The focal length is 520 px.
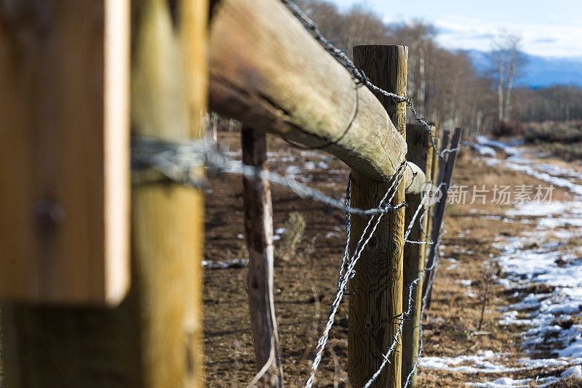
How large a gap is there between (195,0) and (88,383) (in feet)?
1.50

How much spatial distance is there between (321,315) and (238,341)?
890 millimetres

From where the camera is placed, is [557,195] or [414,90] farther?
[414,90]

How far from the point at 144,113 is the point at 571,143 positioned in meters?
30.0

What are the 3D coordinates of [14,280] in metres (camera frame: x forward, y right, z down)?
(0.54, -0.29, 0.09)

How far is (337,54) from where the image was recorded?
4.46 ft

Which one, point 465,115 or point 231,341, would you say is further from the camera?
point 465,115

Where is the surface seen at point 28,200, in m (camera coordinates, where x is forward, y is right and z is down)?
(0.52, -0.26, 0.01)

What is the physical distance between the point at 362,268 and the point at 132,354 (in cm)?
155

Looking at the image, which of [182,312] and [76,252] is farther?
[182,312]

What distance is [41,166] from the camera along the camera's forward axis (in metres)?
0.52

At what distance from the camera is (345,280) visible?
5.84 feet

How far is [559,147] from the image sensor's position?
23766 mm

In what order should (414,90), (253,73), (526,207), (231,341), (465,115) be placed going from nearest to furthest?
(253,73) < (231,341) < (526,207) < (414,90) < (465,115)

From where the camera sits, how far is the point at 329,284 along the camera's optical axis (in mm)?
6168

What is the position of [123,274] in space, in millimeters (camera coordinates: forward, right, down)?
(548, -177, 85)

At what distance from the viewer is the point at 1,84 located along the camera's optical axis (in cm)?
52

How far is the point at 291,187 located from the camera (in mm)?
977

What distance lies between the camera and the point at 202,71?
0.64 m

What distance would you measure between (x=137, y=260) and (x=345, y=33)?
112 feet

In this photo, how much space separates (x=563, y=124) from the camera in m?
35.4

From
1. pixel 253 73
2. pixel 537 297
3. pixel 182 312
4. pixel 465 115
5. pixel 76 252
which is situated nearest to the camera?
pixel 76 252

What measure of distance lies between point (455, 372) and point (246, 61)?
4.00 meters
